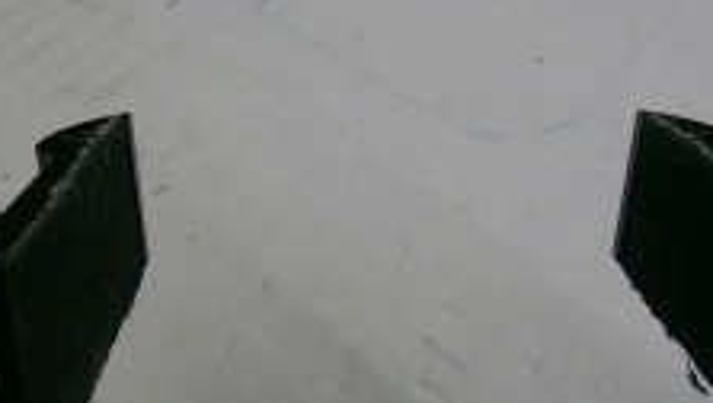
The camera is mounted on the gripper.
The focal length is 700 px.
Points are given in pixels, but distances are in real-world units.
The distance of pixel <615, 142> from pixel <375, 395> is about eleven centimetres.
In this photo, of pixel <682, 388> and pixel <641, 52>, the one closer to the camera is pixel <682, 388>.
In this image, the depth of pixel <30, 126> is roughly twenty centimetres.
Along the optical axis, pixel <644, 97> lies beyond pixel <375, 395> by seven centimetres.
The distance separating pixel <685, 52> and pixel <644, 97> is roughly three centimetres.
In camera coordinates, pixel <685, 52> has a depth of twenty-four centimetres.
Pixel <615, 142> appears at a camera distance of twenty-one centimetres.
